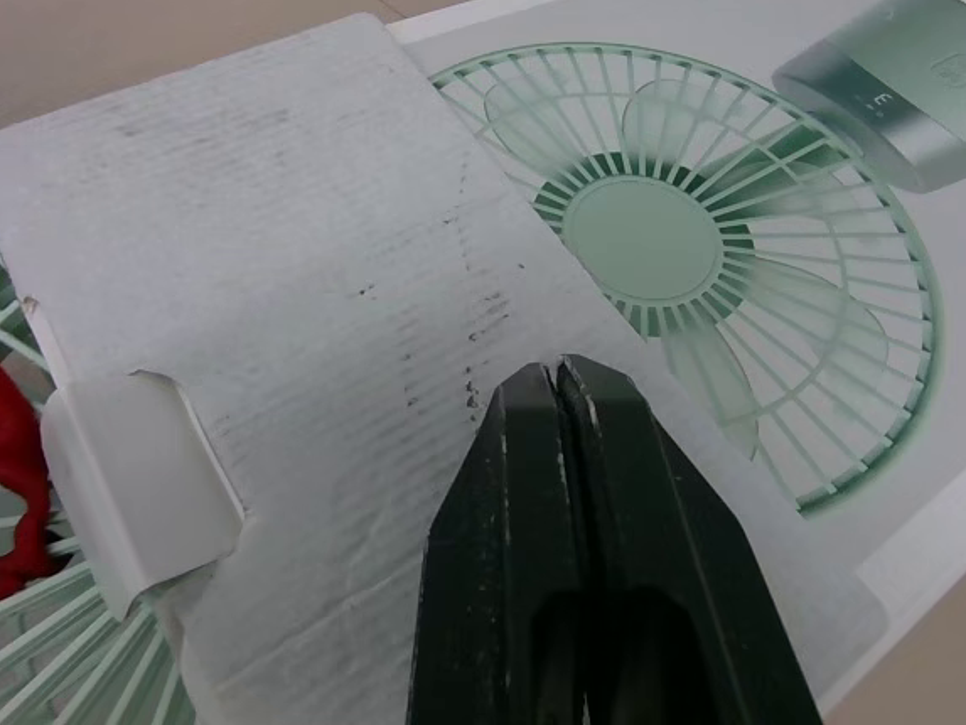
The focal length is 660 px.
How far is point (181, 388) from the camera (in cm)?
9.8
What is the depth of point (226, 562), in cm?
8.7
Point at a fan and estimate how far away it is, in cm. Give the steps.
Pixel: (740, 235)
Edges: (577, 43), (908, 431)
Size in pixels = √((908 - 577)² + (431 - 43)²) = 510 px
Actual size ≈ 10.4 cm
Distance from the camera = focal length · actual size / size in pixels = 660 · 10.4 / 510 = 13.5 cm
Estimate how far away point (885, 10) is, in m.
0.171
